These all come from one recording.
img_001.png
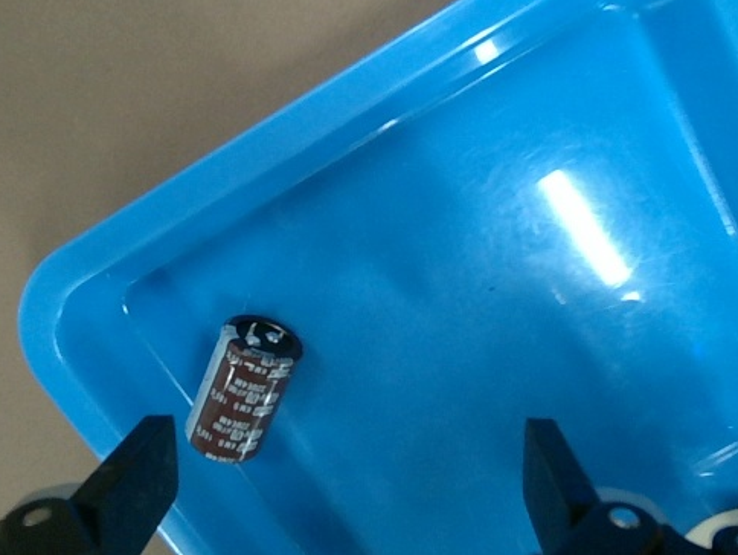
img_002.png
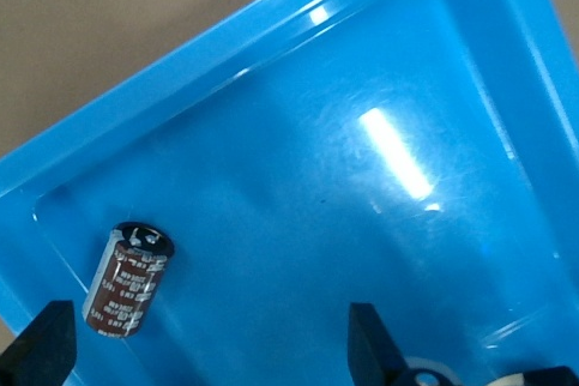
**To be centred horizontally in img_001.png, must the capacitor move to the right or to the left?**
Right.

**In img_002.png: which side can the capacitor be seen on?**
Left.

